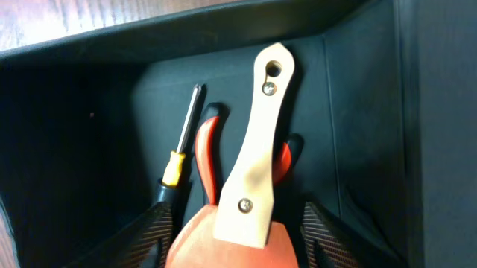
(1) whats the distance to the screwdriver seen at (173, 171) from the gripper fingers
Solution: 4 in.
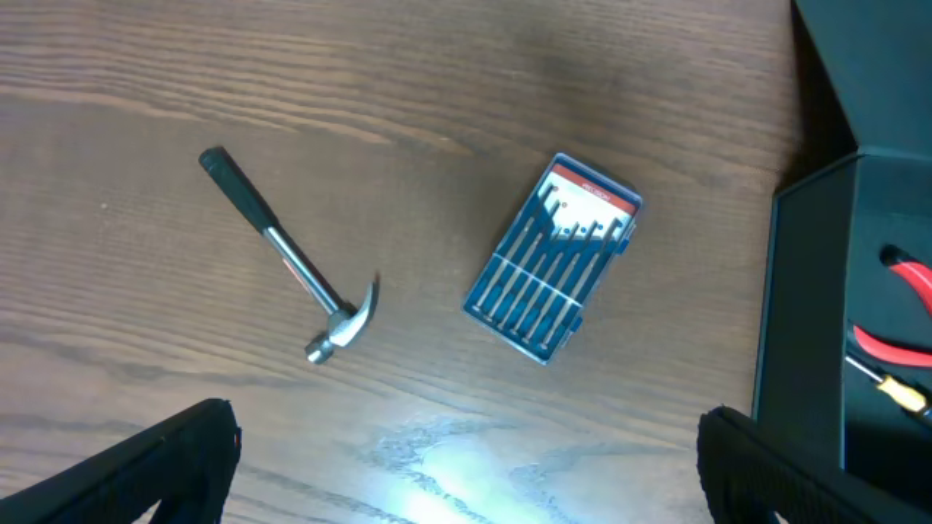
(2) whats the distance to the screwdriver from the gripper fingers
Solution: 13 in.
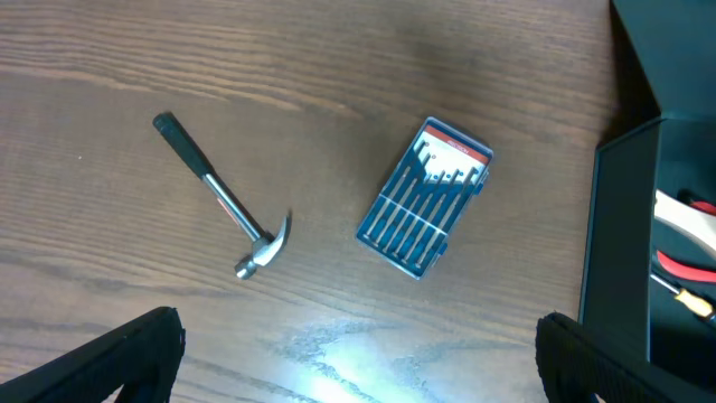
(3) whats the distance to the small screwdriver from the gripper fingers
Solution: 13 in.
